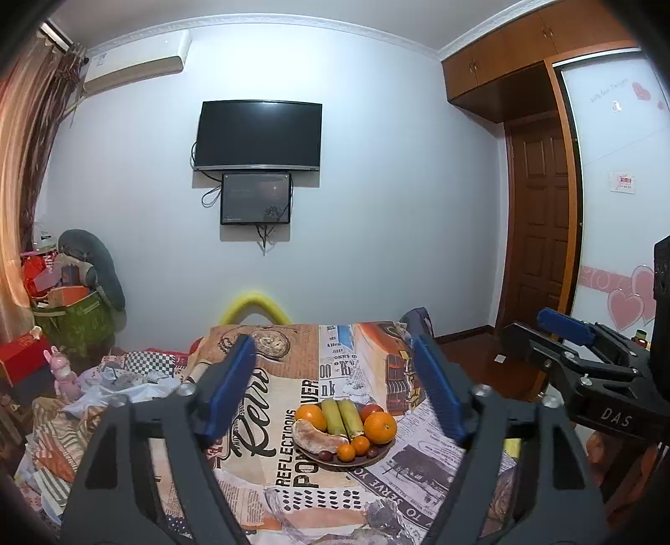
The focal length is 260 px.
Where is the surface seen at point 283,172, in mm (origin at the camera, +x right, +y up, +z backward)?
(-290, 540, -1347)

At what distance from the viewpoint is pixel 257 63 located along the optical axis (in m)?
1.198

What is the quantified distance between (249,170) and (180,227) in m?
0.517

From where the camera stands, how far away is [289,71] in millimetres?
1268

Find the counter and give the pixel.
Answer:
(293, 495)

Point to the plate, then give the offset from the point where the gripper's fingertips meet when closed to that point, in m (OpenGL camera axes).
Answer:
[356, 461], offset (0.036, -0.290, -0.218)

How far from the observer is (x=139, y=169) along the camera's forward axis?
1120 millimetres

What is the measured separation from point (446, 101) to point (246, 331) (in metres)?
2.134

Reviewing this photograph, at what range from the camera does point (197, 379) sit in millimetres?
500

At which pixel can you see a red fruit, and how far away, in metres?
(371, 409), 0.455 metres

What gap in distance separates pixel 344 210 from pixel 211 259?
2.772 feet

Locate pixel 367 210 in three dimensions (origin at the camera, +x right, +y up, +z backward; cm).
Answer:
(20.3, 37.4, -159.2)

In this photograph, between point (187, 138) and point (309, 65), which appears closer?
point (187, 138)

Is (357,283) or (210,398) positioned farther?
(357,283)

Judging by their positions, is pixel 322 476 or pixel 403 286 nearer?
pixel 322 476

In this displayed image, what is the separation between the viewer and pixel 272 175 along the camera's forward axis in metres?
1.314

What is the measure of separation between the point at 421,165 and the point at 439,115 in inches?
19.46

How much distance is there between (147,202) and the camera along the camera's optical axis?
3.869 feet

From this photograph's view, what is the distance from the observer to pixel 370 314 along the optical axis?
5.687ft

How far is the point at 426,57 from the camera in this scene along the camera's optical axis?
1.494 metres
